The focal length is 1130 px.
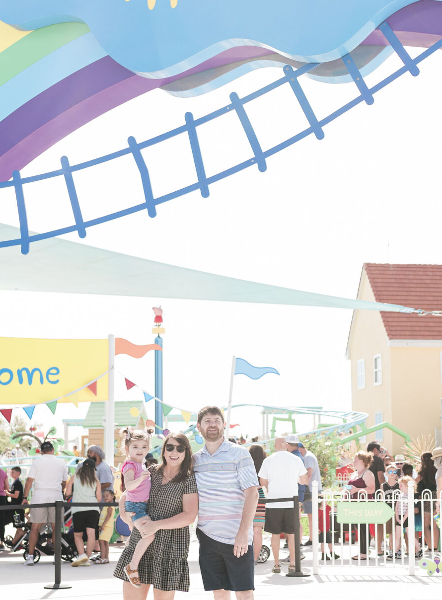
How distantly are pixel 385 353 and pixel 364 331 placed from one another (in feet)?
10.3

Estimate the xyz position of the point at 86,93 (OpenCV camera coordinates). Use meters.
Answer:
(-0.97, -1.50, 8.15)

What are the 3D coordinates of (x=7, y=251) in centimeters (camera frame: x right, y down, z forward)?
(-235, -54, 1257)

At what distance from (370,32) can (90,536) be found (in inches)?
364

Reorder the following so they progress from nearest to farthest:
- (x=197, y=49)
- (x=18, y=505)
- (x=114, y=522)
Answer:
(x=197, y=49), (x=18, y=505), (x=114, y=522)

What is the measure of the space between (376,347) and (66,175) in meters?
25.7

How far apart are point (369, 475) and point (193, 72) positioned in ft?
29.1

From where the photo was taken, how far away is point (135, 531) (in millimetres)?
7618

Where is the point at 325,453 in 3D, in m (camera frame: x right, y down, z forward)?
(2.05, 3.00, 22.22)

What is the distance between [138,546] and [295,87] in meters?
3.07

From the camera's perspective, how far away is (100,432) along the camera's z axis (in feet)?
106

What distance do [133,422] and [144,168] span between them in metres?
22.0

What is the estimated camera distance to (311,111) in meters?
7.14

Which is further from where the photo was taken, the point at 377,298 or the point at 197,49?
the point at 377,298

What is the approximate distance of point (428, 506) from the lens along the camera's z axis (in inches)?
601

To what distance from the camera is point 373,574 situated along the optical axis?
43.2 feet

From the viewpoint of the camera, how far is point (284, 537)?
57.3 ft

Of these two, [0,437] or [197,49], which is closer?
[197,49]

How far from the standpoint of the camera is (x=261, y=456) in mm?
15066

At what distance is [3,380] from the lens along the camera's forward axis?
58.7ft

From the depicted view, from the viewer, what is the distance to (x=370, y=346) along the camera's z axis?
3341 centimetres

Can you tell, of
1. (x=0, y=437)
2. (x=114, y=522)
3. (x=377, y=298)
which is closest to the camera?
(x=114, y=522)
